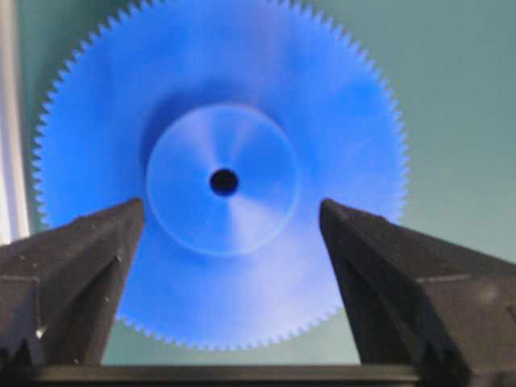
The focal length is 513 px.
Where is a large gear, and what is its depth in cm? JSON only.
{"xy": [223, 181], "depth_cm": 22.1}
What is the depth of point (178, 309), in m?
0.230
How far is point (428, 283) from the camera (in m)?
0.095
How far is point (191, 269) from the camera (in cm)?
22.7
